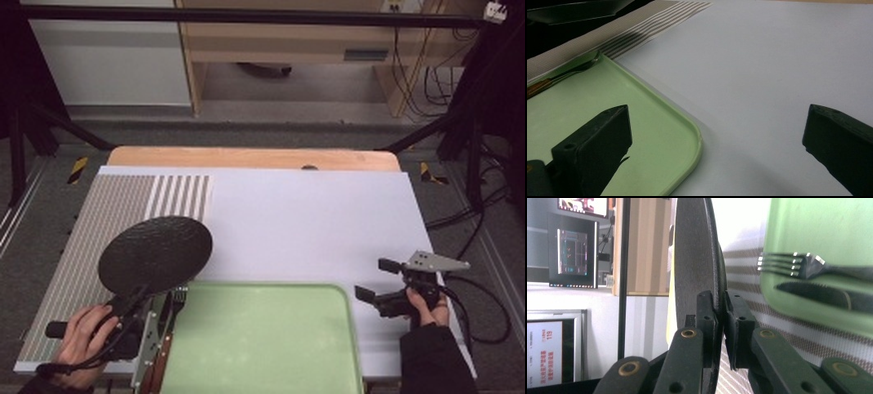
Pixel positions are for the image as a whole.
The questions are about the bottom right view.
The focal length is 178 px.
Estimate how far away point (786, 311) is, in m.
0.174
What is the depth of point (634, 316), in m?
1.432
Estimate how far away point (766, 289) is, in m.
0.198
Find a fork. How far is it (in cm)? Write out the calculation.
Pixel: (808, 267)
Edges: (814, 277), (816, 255)
Size in the image = sqrt((816 - 814)^2 + (277 - 255)^2) = 22 px
True size: about 2.0 cm
Depth = focal length * true size / size in the image = 178 * 2.0 / 22 = 16.2 cm
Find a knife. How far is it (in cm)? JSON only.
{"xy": [825, 295], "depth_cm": 15.0}
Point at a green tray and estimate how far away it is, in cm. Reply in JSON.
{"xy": [821, 222], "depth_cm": 15.4}
